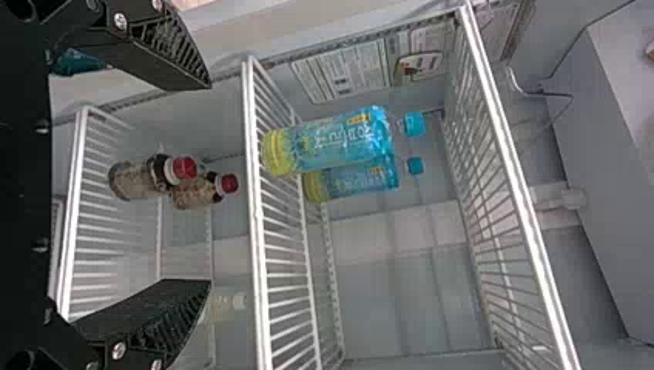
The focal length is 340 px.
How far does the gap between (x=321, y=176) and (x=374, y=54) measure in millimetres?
213

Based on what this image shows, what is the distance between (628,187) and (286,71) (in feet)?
1.702

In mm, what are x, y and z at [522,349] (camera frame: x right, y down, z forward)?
(251, 219, 439)

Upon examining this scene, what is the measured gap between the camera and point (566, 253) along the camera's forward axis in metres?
0.599

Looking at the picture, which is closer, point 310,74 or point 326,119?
point 326,119

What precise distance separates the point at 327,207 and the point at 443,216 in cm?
24.2

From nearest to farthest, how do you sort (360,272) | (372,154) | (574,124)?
(372,154) < (574,124) < (360,272)

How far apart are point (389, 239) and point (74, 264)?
0.523m

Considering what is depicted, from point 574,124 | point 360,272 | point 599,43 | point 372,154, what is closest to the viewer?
point 372,154

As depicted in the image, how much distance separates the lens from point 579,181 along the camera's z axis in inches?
22.79

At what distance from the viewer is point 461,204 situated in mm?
649

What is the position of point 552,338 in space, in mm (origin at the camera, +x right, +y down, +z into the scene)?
(198, 139, 297)

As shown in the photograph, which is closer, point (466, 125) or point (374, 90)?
point (466, 125)

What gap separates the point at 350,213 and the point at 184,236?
1.279 feet

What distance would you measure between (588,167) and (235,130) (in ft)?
2.088

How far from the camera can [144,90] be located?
1.675 ft

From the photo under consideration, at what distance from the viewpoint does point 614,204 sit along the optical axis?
50.0 cm

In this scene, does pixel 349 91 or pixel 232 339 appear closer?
pixel 349 91

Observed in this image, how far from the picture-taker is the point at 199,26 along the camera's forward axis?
417mm

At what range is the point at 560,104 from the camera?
59.8 cm

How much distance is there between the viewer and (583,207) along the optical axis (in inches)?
22.76

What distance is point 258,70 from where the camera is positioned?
18.95 inches

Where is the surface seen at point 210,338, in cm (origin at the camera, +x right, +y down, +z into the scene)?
(-25.9, 33.1, 71.0)
